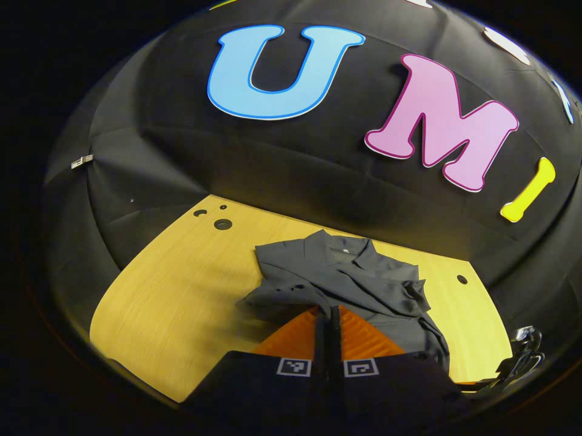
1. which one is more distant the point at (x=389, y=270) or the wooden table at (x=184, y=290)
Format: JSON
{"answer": "point at (x=389, y=270)"}
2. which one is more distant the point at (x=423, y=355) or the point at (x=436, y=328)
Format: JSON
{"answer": "point at (x=436, y=328)"}
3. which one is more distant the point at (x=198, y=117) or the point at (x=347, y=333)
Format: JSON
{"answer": "point at (x=198, y=117)"}
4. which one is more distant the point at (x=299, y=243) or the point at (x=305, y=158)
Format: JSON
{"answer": "point at (x=299, y=243)"}
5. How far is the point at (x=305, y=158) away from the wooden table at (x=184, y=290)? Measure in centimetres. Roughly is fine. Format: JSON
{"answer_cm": 42}
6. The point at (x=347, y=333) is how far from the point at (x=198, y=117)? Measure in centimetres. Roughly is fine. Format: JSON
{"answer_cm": 55}
